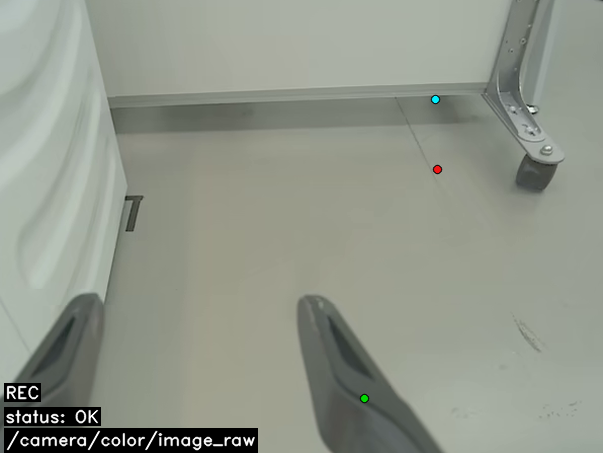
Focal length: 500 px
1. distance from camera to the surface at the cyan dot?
~0.990 m.
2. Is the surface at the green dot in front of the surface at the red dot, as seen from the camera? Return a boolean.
True
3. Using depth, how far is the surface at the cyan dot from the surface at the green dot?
~0.964 m.
